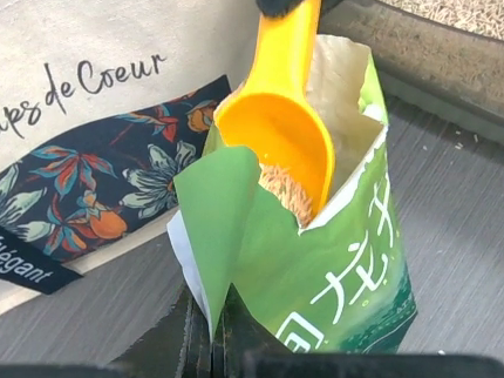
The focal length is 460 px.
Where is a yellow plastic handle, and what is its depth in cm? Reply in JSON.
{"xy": [285, 44], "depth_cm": 17.7}
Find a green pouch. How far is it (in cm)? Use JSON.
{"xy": [327, 287], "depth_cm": 20.3}
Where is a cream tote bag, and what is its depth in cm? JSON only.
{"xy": [33, 94], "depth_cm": 25.9}
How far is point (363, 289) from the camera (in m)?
0.22
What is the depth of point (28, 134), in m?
0.28
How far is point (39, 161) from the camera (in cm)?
29.5
